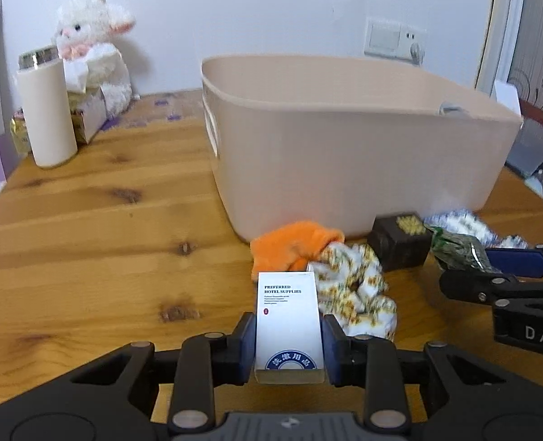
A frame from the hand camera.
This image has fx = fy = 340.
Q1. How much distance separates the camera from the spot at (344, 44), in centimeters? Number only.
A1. 67.3

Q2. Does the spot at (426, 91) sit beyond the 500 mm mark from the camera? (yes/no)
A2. no

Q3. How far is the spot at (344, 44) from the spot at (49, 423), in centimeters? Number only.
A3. 79.1

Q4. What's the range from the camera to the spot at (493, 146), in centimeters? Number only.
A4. 24.7

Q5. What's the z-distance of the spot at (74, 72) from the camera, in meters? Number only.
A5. 0.407

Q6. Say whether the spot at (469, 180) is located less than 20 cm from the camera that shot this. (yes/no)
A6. no

